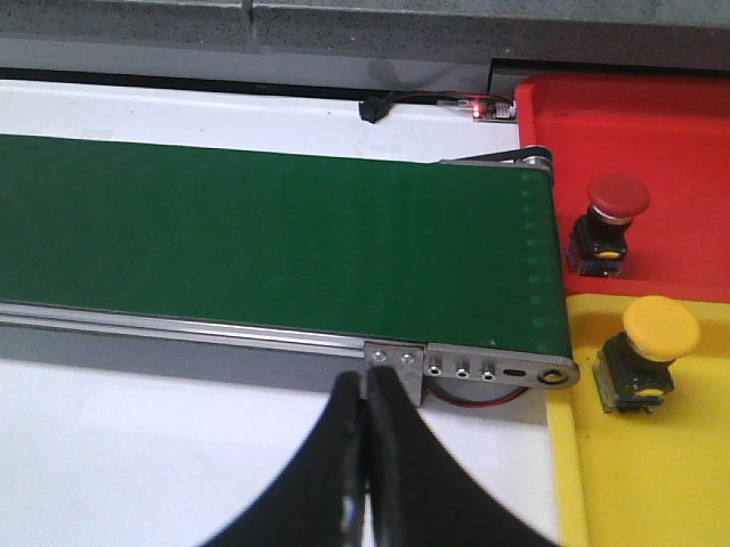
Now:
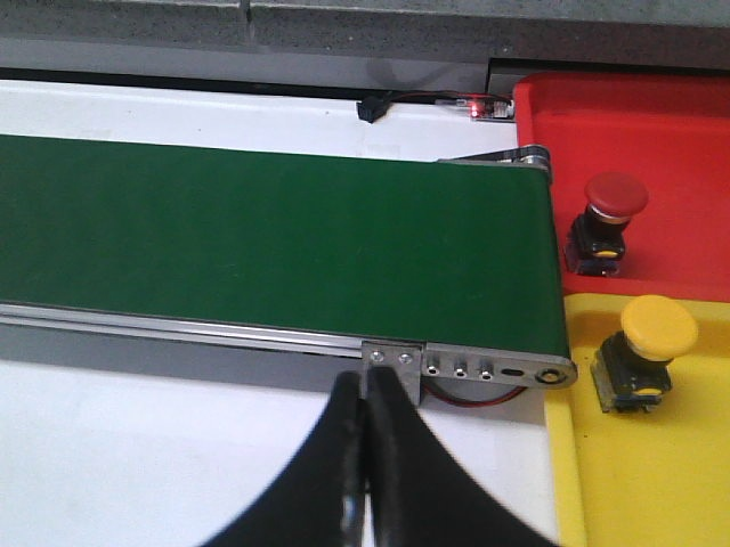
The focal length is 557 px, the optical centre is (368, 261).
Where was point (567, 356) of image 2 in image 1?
[569, 356]
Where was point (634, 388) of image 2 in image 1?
[636, 388]
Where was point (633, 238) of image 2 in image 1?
[635, 239]
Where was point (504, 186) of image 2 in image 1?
[506, 186]
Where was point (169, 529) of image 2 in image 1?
[171, 528]
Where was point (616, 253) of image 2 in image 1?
[618, 254]
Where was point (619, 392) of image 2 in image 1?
[621, 393]
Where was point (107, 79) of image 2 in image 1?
[109, 79]
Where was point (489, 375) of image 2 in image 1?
[491, 375]
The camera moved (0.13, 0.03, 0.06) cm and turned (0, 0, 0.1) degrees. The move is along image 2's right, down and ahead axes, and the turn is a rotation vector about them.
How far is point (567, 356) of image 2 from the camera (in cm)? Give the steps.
Same point in image 1: (569, 356)
Lens distortion: small
Corrected for the turn = (569, 356) rotated by (0, 0, -0.1) degrees = (569, 356)
Shift in x = 569 − 567 = 2 px, too small to triangulate
Depth by eye ≈ 28.8 cm
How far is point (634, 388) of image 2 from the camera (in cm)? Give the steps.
Same point in image 1: (636, 388)
Lens distortion: small
Corrected for the turn = (636, 388) rotated by (0, 0, -0.1) degrees = (636, 388)
Shift in x = 636 − 634 = 2 px, too small to triangulate
Depth by eye ≈ 30.7 cm
